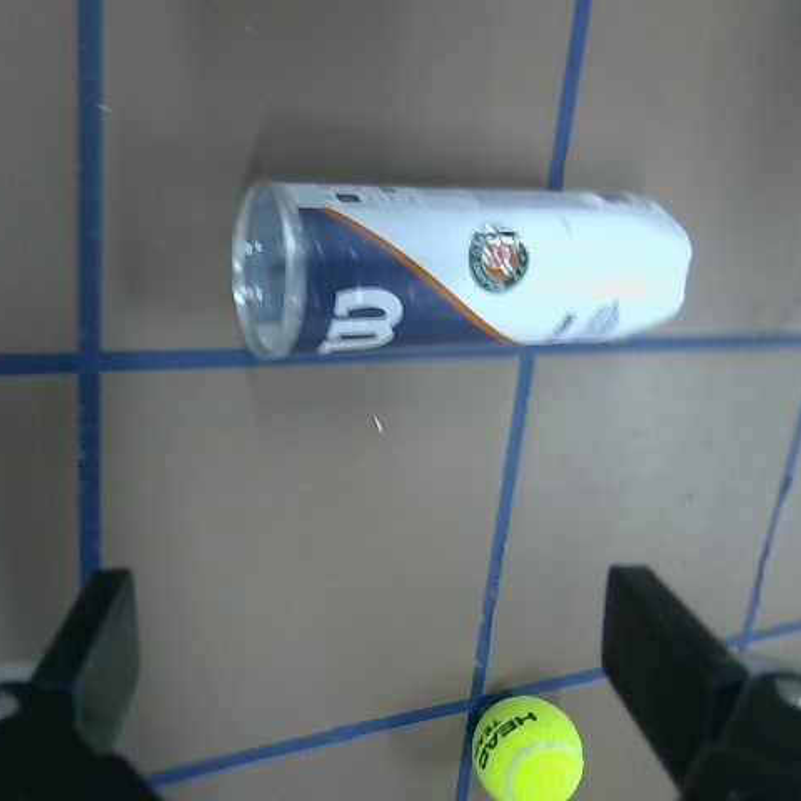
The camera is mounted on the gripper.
Input: What two moves in the plane normal to the approach direction would put the TCP in line with the can at pixel <341, 267>? Answer in centimetres. No need to be exact.
Output: left 0 cm, up 6 cm
Input: Ignoring left-right and up-down, how far ahead of the fingers along the gripper's axis is the can at pixel <341, 267>? Answer in centimetres. No need to be exact.
Output: 16 cm
